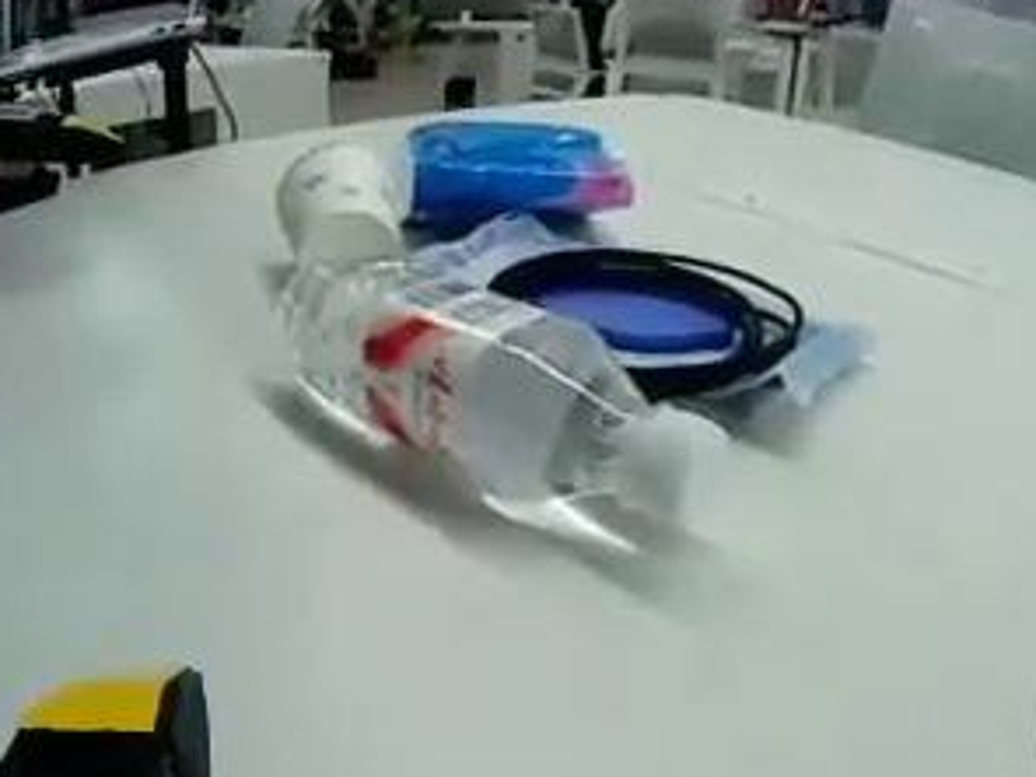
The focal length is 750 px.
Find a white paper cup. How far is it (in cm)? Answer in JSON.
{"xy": [341, 208], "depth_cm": 33.6}
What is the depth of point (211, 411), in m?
0.264
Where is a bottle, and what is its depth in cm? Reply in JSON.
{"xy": [470, 376], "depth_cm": 21.4}
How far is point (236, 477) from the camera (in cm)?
23.0
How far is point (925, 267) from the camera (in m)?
0.491
